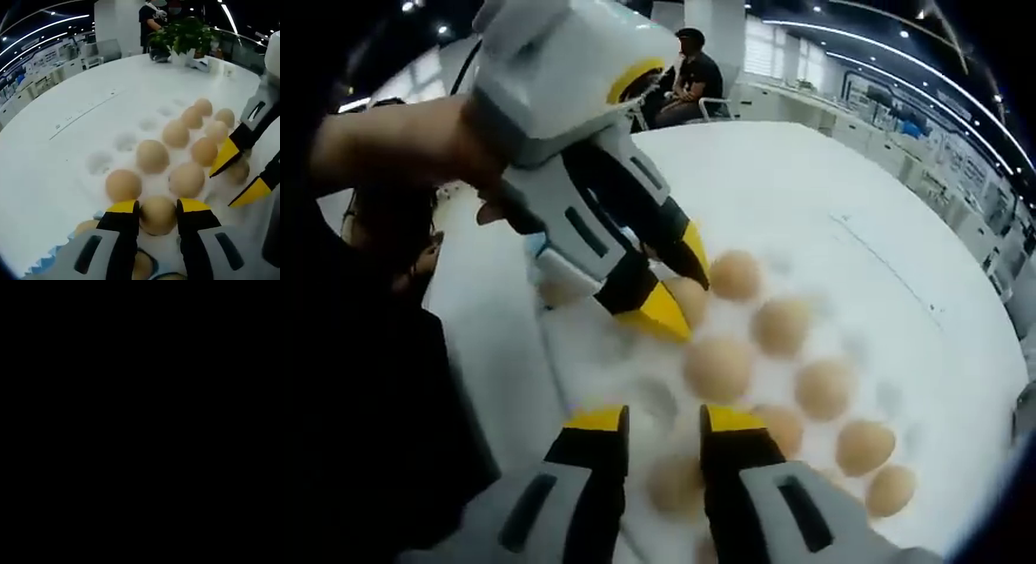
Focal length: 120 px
When you look at this photo, can you tell me which of the two, the round white table at pixel [61, 108] or the potted plant at pixel [184, 38], is positioned farther away from the camera that took it?
The potted plant.
Can you tell how far the white egg tray at pixel [122, 142] is from the camera in meters?
0.193 metres.
At what distance from the camera does the surface at [212, 121] appear in meters?
0.202 metres.
What is the distance between the camera and the surface at [73, 165] in meters?
0.205 metres.
Give the 3D distance separating the potted plant at pixel [184, 38] and the round white table at pixel [61, 108]. (Unit: meters)
0.635 metres.
